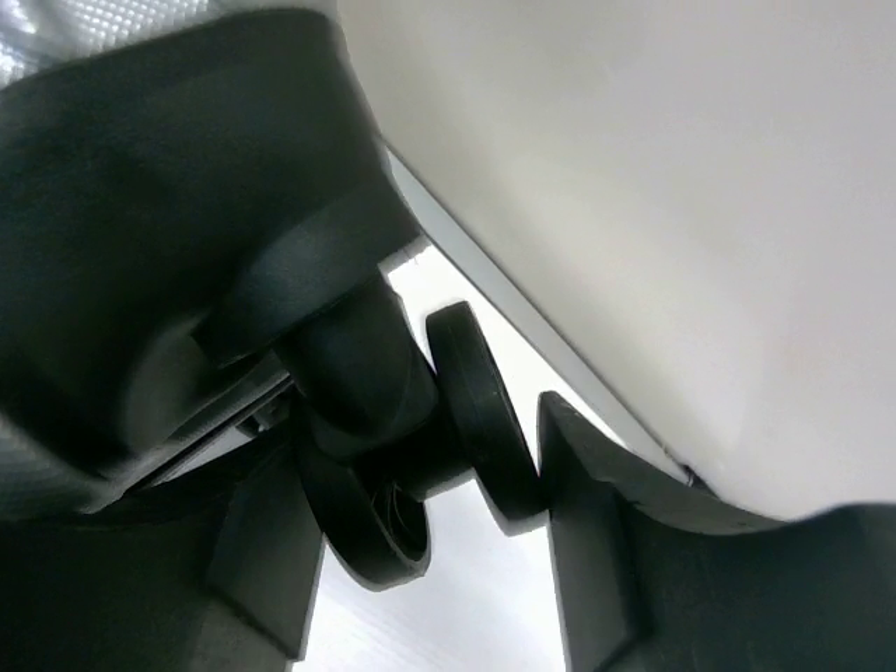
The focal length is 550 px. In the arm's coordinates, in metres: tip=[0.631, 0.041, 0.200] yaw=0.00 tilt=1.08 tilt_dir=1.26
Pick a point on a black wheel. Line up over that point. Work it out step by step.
Black wheel: at (471, 385)
Where the gripper would land: (293, 401)
Gap right in the image ≈ -0.014 m (measured in the arm's xy plane; from this camera angle, the point appears right of the landing spot)
Gap up in the image ≈ 0.003 m
Image right, in the arm's axes = (cos(yaw), sin(yaw)) = (cos(0.00), sin(0.00)) = (1.000, 0.000)
Image up, in the arm's axes = (-sin(yaw), cos(yaw)) = (0.000, 1.000)
Move = gap right × image right + gap up × image up = -0.014 × (1.000, 0.000) + 0.003 × (0.000, 1.000) = (-0.014, 0.003) m
Goal = tip + move = (0.631, 0.041) + (-0.014, 0.003) = (0.617, 0.044) m
Distance to move = √((-0.014)² + 0.003²) = 0.014 m
Lined up already (within 0.02 m)? 0.014 < 0.02, so yes
